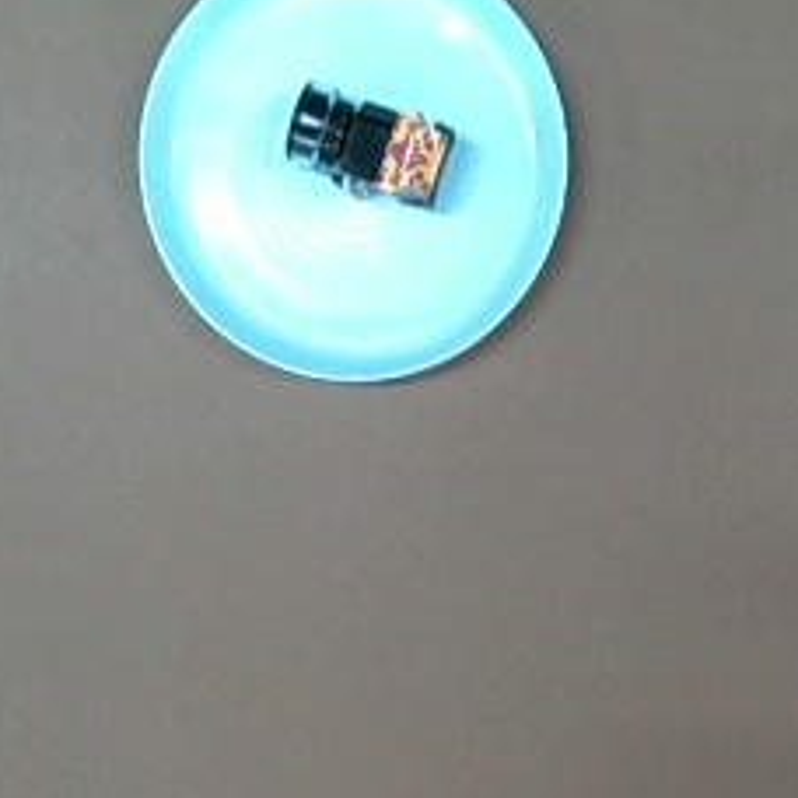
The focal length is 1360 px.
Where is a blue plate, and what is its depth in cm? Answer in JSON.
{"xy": [344, 288], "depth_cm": 60.3}
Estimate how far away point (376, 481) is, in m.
0.623
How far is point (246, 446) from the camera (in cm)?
62.2
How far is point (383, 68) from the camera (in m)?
0.584
